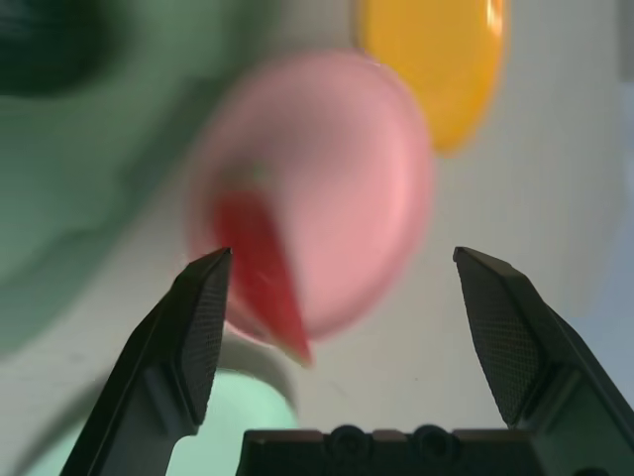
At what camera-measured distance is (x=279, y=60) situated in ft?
0.783

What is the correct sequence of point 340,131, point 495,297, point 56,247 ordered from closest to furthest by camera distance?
point 495,297 → point 56,247 → point 340,131

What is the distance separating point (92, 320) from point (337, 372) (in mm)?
199

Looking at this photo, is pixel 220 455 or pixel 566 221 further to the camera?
pixel 566 221

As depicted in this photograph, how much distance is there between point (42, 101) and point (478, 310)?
0.198 m

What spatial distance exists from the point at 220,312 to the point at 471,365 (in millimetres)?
439

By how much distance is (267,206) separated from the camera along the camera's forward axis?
247mm

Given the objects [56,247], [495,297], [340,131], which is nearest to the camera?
[495,297]

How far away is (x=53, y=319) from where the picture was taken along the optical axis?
0.196 meters

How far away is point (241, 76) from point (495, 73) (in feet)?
0.873

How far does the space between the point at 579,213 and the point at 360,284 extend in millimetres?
451

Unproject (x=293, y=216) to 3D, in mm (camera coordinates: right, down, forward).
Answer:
(-12, -14, 266)

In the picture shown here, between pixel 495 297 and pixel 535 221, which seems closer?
pixel 495 297

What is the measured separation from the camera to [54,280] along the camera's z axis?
0.630 ft

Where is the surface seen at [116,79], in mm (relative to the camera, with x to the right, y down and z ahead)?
(-95, -77, 188)

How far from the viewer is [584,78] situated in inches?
19.44

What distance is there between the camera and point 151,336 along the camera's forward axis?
84 mm

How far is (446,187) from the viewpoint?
0.364 metres

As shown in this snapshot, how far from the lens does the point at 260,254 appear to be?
240 mm

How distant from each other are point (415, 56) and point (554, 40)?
0.772 feet

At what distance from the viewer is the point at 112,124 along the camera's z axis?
0.192m

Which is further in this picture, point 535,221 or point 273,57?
point 535,221

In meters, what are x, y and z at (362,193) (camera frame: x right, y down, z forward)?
(0.039, -0.034, 0.300)
